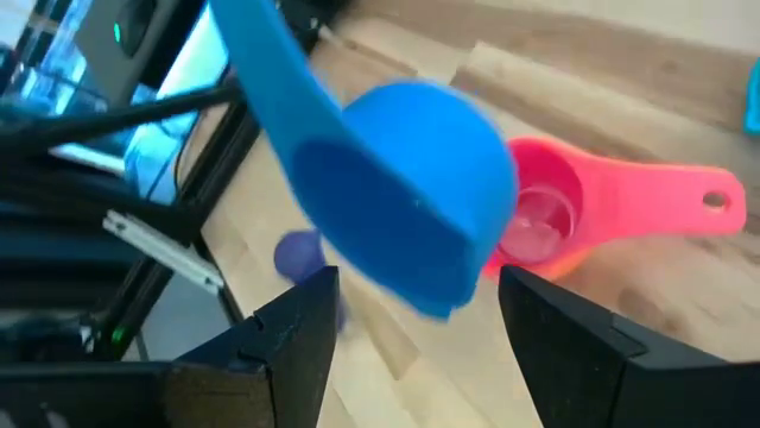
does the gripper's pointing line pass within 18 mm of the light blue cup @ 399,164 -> no
